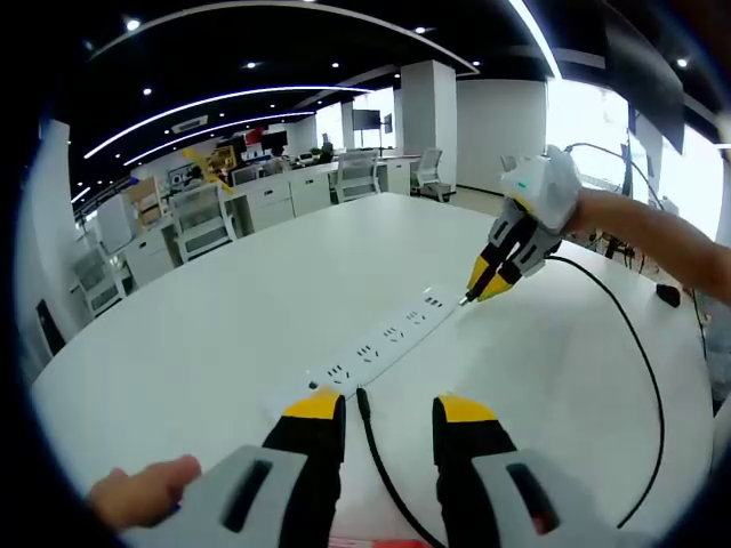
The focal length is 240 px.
Find the depth of pixel (468, 82). I need it in centimeters. Answer in JSON. Answer: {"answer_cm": 306.5}
Give me the depth of pixel (555, 422). I need it in centimeters. Answer in JSON. Answer: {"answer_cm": 15.8}
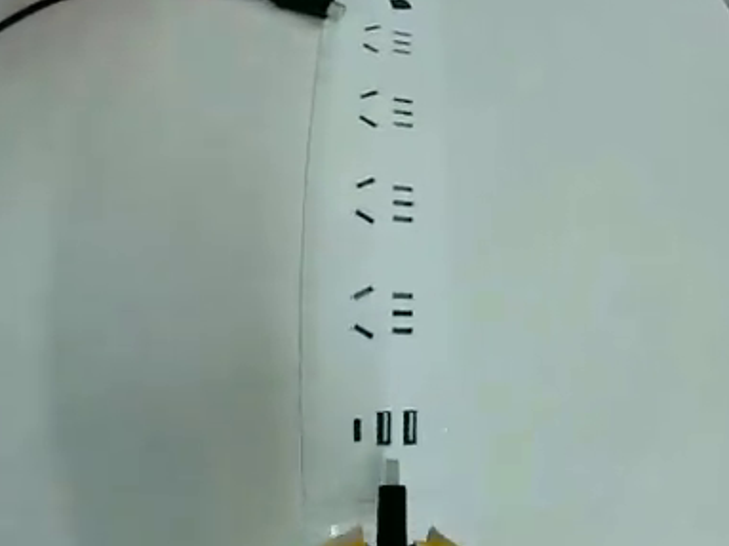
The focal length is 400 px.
Find the depth of pixel (701, 351). I need it in centimeters. Answer in JSON. Answer: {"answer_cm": 17.9}
Give me the depth of pixel (113, 320). I need it in centimeters. Answer in JSON. Answer: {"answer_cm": 12.2}
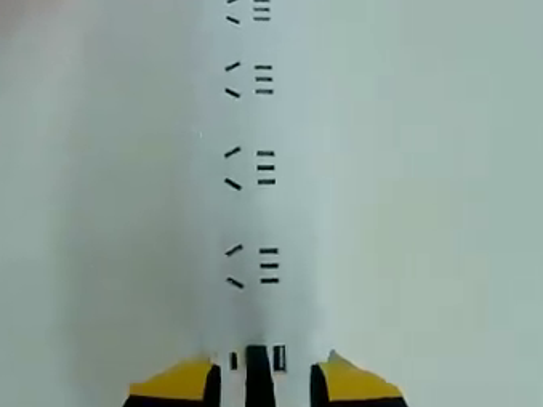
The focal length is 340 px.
Find the depth of pixel (394, 162). I need it in centimeters. Answer in JSON. Answer: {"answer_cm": 14.8}
Give me the depth of pixel (210, 278). I need it in centimeters. Answer in JSON. Answer: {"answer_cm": 13.7}
